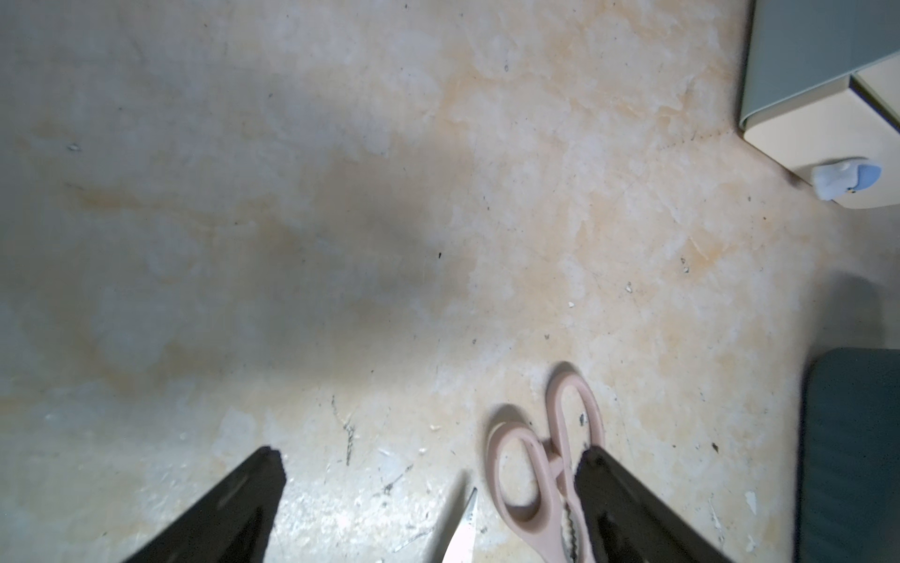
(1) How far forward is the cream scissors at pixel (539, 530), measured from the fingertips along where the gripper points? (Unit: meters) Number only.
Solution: 0.03
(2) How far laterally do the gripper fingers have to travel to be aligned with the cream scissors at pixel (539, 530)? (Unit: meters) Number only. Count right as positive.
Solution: 0.05
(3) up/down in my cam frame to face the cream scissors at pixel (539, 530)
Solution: down
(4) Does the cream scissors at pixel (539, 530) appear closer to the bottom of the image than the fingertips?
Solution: yes
